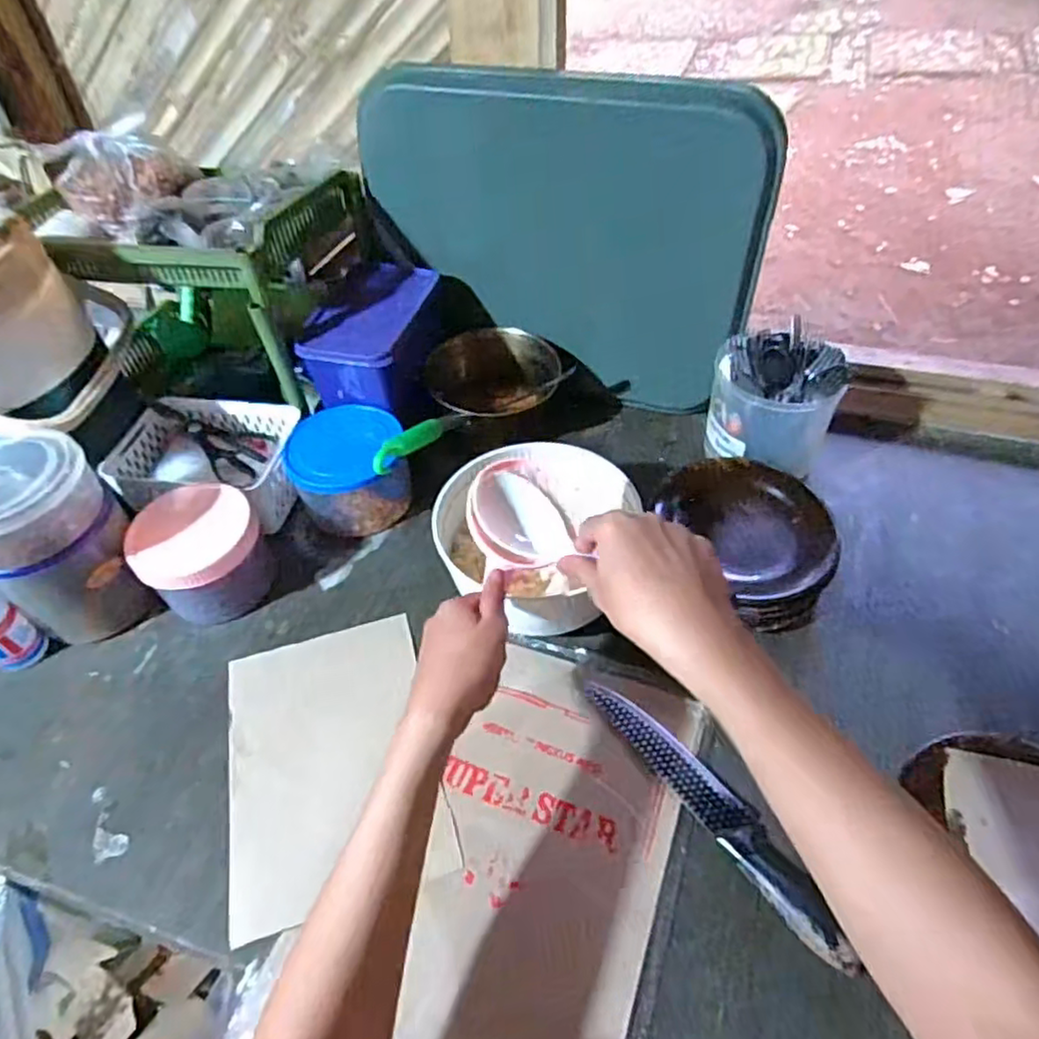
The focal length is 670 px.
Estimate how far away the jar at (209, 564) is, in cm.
72.0
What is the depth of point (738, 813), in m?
0.561
